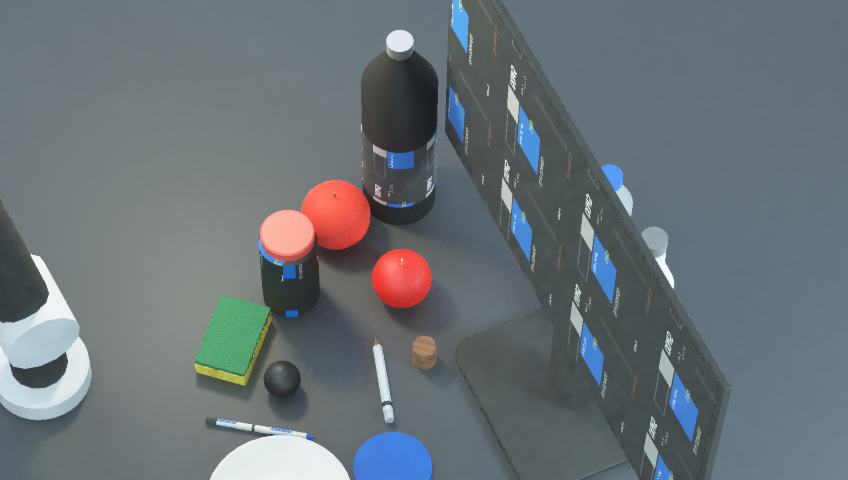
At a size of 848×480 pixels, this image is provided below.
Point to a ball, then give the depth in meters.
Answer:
(282, 379), 2.856 meters

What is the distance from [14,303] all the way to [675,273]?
79.7 centimetres

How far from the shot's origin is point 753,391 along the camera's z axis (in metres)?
2.900

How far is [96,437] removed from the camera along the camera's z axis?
2859 mm

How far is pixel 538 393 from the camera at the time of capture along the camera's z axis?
288.4cm

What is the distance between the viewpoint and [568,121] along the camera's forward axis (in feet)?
8.108

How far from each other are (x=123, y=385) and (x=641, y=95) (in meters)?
0.745

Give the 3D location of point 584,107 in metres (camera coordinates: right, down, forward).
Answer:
(0.199, -0.165, 3.112)

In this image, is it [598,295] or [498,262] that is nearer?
[598,295]

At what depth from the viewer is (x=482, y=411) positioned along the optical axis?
2877 mm

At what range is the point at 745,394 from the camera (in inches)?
114.09

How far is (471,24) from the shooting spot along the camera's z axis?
2.654 meters

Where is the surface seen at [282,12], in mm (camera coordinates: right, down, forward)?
(-180, -289, 3186)

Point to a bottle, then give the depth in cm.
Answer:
[399,132], 285.0 cm

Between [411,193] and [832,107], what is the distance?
0.556 m

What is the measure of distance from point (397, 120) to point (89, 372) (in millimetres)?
459

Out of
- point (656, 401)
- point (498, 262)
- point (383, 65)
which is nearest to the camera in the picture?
point (656, 401)

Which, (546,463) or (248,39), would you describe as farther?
(248,39)

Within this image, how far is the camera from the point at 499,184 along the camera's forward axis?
109.18 inches
